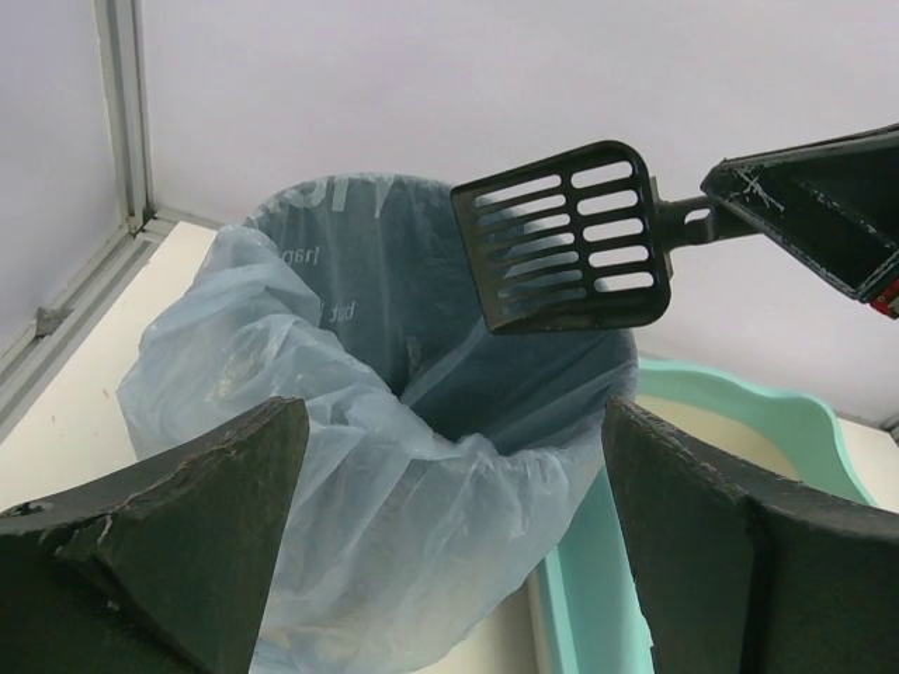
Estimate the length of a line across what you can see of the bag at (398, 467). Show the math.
Actual span ~ 20.6 cm
Edge pixels: (185, 295), (528, 572)
Apparent span = sqrt((528 - 185)**2 + (572 - 295)**2) = 441 px
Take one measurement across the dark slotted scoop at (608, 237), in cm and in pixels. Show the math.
Actual span ~ 9.9 cm
Edge pixels: (584, 148), (633, 326)
Apparent span = sqrt((633 - 584)**2 + (326 - 148)**2) = 185 px
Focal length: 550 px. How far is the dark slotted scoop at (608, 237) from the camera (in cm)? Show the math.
Depth = focal length * actual span / apparent span = 550 * 9.9 / 185 = 29.4 cm
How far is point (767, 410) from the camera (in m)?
0.56
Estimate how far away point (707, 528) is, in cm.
8.7
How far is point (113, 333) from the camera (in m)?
0.55
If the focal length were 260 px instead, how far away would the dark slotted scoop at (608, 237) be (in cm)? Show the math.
Depth = focal length * actual span / apparent span = 260 * 9.9 / 185 = 13.9 cm
